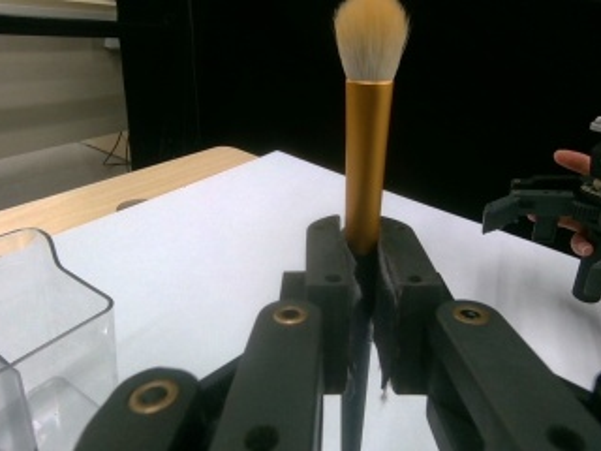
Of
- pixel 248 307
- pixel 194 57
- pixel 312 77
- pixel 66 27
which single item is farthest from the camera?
pixel 194 57

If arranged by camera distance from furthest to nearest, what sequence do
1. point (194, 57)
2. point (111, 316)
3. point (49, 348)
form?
point (194, 57) > point (111, 316) > point (49, 348)

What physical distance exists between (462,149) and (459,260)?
0.73 m

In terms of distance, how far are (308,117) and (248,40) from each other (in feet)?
1.04

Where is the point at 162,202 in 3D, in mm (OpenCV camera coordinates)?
(-149, -26, 447)

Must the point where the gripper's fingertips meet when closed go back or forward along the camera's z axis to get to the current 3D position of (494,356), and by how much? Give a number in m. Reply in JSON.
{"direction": "back", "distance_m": 0.055}

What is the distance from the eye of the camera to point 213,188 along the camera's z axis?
1.622 feet

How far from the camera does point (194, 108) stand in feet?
4.86

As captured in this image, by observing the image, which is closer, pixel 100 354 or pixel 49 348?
pixel 49 348

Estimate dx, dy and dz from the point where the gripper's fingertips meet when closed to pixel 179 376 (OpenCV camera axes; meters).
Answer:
(-0.032, 0.015, -0.054)

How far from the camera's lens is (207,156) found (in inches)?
25.15

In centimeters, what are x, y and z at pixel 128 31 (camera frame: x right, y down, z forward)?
(-49.2, -55.8, 117.6)

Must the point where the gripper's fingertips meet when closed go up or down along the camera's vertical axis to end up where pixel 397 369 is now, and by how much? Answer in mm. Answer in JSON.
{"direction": "down", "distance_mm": 21}

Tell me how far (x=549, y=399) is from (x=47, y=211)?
48.8 centimetres

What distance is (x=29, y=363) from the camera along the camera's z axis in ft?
0.51

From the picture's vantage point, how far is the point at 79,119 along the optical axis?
1602 millimetres

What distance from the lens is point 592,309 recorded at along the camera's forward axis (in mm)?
401

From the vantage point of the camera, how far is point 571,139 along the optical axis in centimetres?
94.3

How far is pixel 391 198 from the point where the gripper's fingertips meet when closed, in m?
0.47

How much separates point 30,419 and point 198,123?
146.1 cm

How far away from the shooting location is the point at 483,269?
1.428 feet

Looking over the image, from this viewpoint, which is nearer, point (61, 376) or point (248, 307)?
point (61, 376)

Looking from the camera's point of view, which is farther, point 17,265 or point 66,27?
point 66,27

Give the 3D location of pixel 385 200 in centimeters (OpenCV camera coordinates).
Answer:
(11.7, -3.5, 55.2)

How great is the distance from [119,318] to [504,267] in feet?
1.27

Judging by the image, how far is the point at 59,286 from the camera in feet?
0.67

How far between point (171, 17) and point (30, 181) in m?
0.91
